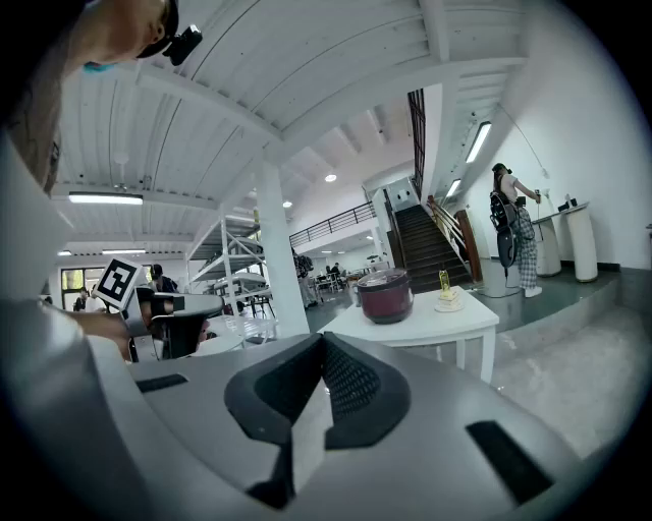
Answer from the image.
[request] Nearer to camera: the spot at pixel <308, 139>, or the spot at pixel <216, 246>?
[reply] The spot at pixel <308, 139> sits closer.
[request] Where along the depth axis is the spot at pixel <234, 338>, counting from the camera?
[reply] Depth: 1.22 meters.
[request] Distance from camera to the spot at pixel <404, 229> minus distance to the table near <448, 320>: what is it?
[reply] 4.35 meters.
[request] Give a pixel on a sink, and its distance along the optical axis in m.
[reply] I can't tell, because I don't see any sink.
